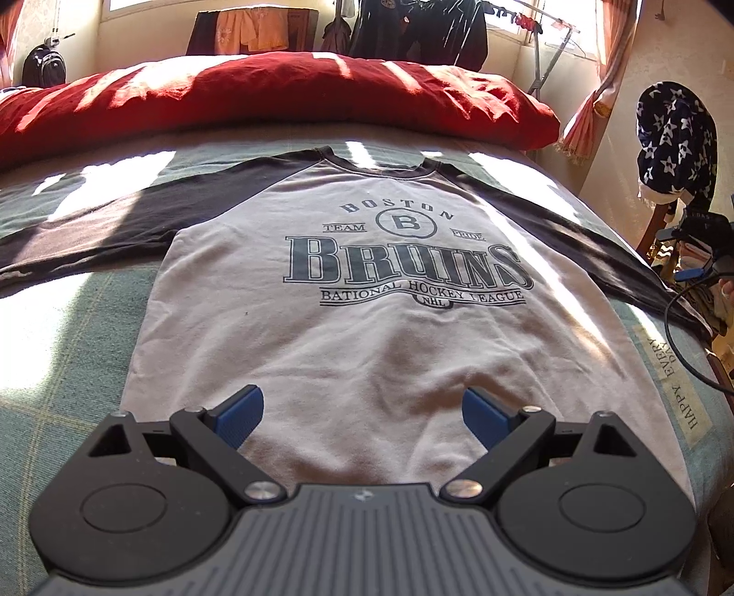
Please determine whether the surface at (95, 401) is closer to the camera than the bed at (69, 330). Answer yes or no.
yes
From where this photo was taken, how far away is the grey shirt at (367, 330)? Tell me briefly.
It's about 0.225 m away.
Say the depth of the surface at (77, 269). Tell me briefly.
Roughly 0.239 m.
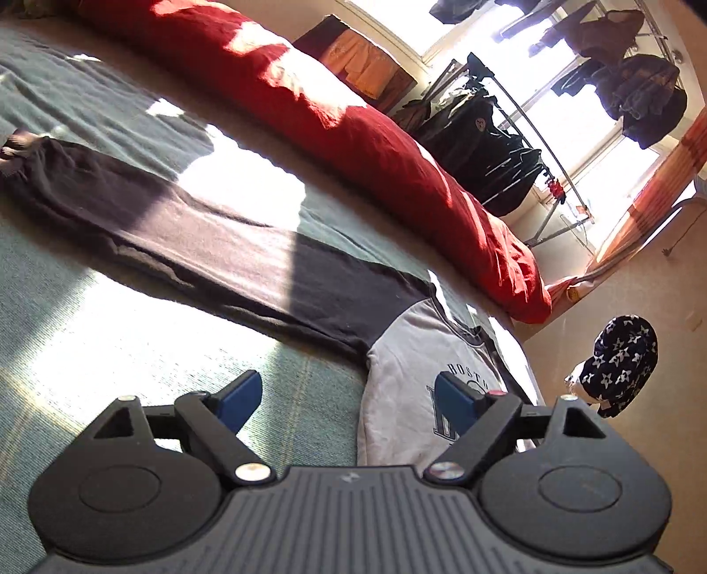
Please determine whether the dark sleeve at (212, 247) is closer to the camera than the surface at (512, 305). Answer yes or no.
yes
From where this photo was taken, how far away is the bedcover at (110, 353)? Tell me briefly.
It's about 0.160 m away.
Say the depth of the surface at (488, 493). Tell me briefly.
Roughly 0.051 m.
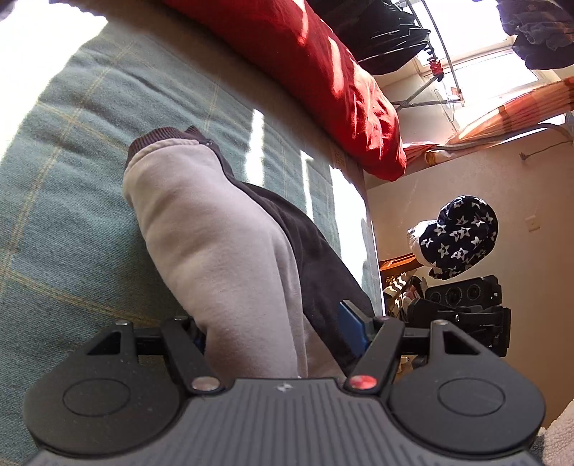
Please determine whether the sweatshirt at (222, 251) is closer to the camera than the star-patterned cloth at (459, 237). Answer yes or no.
yes
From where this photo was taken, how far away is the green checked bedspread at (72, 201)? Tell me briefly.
It's about 0.169 m away.
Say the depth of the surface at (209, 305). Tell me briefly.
Roughly 0.105 m.
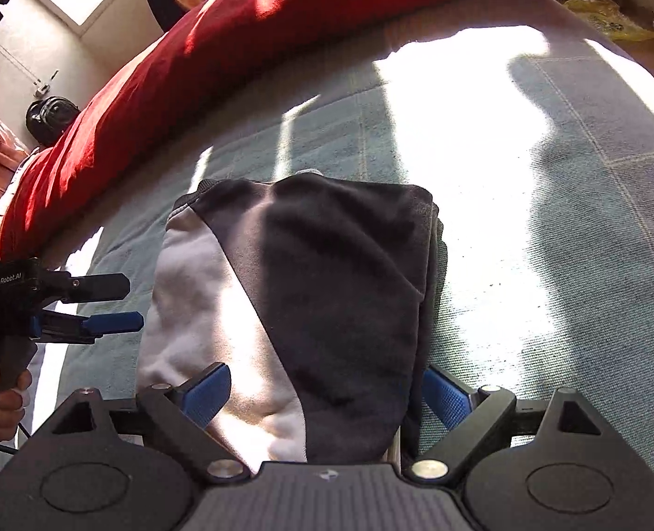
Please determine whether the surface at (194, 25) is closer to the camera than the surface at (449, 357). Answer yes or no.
no
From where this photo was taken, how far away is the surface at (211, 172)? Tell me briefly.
It's about 0.404 m away.
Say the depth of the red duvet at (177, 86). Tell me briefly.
Roughly 0.479 m.
